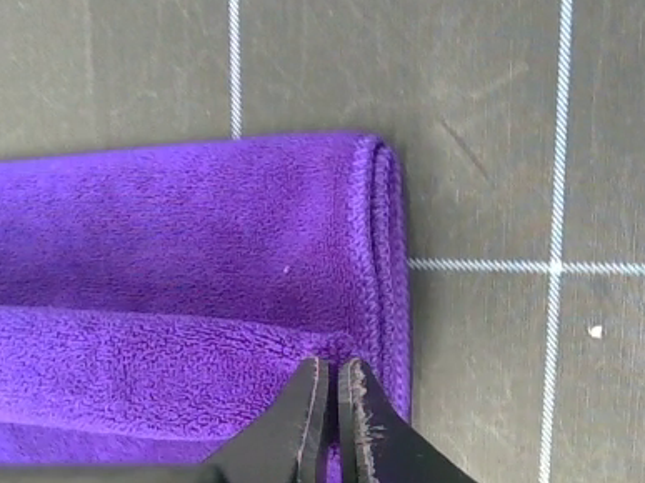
the depth at the point at 435,462 (cm)? 8.6 centimeters.
From where this photo was taken, how far away is the point at 454,99 (cm)? 20.4 centimeters.
Which sits closer to the camera, the point at 124,282 or the point at 640,95, in this frame? The point at 640,95.
How far does the point at 169,192 lie from the point of view of this shot (cm)? 21.6 centimeters.
I'd like the distance from the camera to the point at 520,4. (Unit: cm) 19.7 centimeters.
